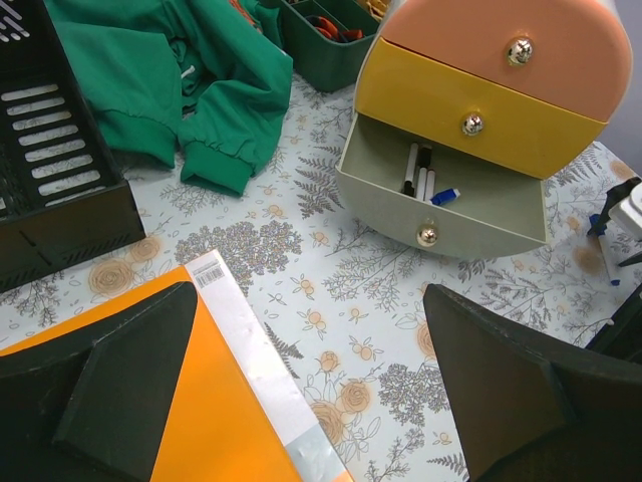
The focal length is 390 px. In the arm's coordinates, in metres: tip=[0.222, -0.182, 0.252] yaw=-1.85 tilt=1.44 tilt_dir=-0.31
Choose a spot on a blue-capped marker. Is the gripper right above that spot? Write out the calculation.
Blue-capped marker: at (446, 196)
Going straight down, the gripper lands at: (254, 398)
Error right in the image: about 0.193 m
Error up in the image: about 0.219 m
Image right, in the arm's axes = (cos(yaw), sin(yaw)) = (cos(-1.85), sin(-1.85)) = (-0.276, -0.961)
Image up, in the arm's axes = (-sin(yaw), cos(yaw)) = (0.961, -0.276)
Move = error right * image right + error up * image up = 0.193 * (-0.276, -0.961) + 0.219 * (0.961, -0.276) = (0.157, -0.246) m
New position = tip + move = (0.222, -0.182) + (0.157, -0.246) = (0.379, -0.428) m
Distance to move = sqrt(0.157^2 + (-0.246)^2) = 0.292 m
Lined up (within 0.02 m)? 0.292 >= 0.02, so no
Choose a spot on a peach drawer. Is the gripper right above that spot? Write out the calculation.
Peach drawer: at (576, 70)
Going straight down, the gripper lands at: (254, 398)
Error right in the image: about 0.224 m
Error up in the image: about 0.228 m
Image right, in the arm's axes = (cos(yaw), sin(yaw)) = (cos(-1.85), sin(-1.85)) = (-0.276, -0.961)
Image up, in the arm's axes = (-sin(yaw), cos(yaw)) = (0.961, -0.276)
Move = error right * image right + error up * image up = 0.224 * (-0.276, -0.961) + 0.228 * (0.961, -0.276) = (0.157, -0.278) m
New position = tip + move = (0.222, -0.182) + (0.157, -0.278) = (0.379, -0.460) m
Distance to move = sqrt(0.157^2 + (-0.278)^2) = 0.319 m
Lined up (within 0.02 m)? 0.319 >= 0.02, so no
